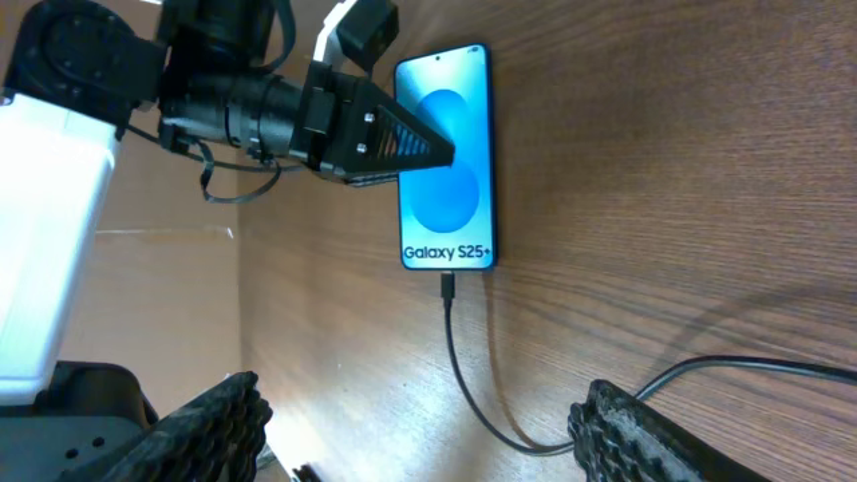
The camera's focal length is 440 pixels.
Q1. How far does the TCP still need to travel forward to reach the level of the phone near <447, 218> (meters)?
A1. 0.227

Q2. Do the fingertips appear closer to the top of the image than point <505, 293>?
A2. nope

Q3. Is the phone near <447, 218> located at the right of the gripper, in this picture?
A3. yep

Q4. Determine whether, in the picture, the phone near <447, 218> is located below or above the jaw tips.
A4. above

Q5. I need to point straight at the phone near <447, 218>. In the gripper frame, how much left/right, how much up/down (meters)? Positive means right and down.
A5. (0.016, 0.048)

